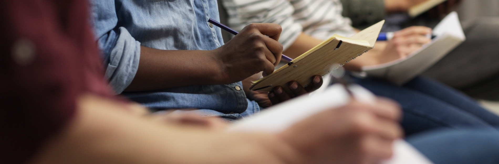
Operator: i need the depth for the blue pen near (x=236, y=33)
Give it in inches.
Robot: 28.6 in or so.
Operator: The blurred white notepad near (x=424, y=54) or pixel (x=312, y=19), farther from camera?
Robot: That would be pixel (x=312, y=19).
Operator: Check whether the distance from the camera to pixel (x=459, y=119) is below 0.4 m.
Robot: no
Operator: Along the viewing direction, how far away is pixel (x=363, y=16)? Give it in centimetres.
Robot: Somewhere near 137.3 cm.
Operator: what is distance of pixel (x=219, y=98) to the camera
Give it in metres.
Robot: 0.686 m or so.
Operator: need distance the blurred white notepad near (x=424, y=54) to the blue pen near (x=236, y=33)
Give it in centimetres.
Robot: The distance is about 39.9 cm.
